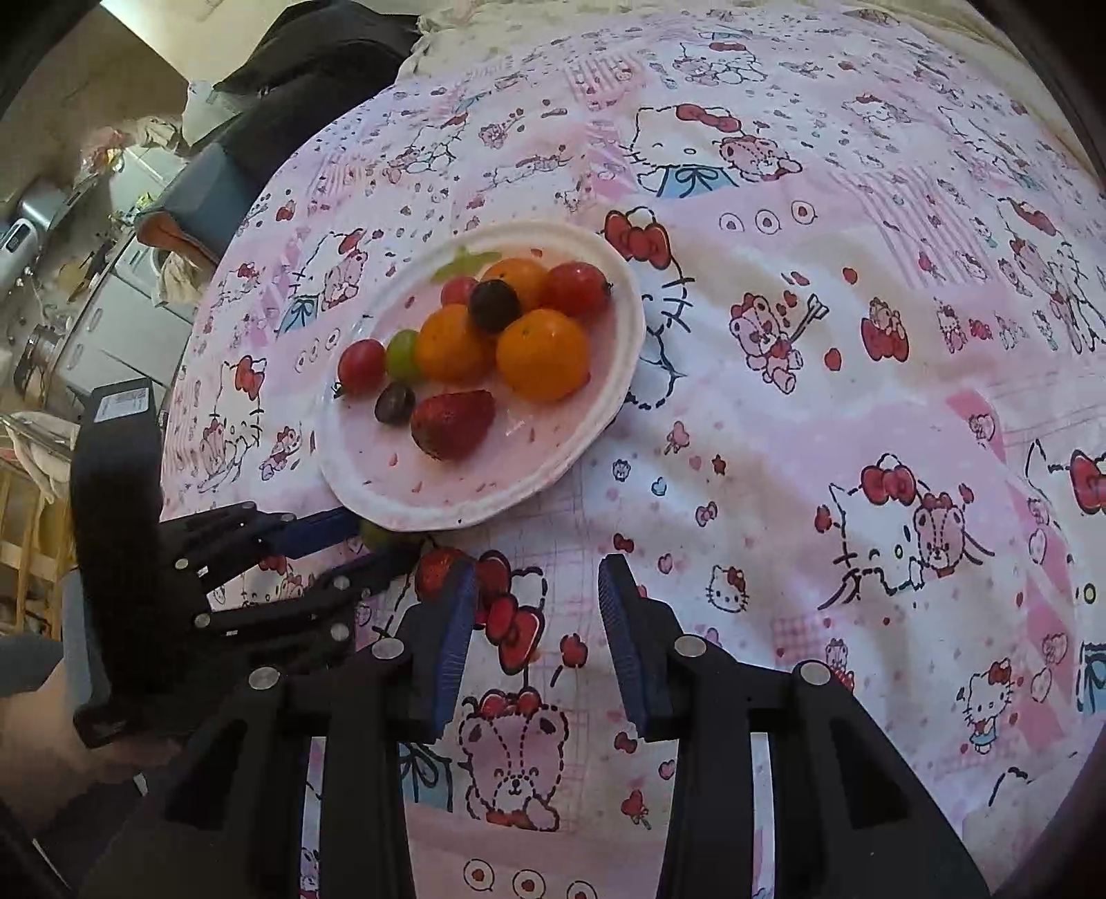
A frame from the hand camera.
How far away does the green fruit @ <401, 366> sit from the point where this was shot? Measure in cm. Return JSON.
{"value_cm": 23.5}
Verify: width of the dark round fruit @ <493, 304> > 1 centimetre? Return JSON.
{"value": true}
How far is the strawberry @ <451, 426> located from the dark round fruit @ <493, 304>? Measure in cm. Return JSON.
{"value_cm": 6.2}
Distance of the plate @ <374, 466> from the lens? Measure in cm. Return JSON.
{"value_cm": 22.7}
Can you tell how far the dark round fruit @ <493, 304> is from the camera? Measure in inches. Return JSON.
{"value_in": 7.6}
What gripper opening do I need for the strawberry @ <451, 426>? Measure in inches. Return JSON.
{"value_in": 1.6}
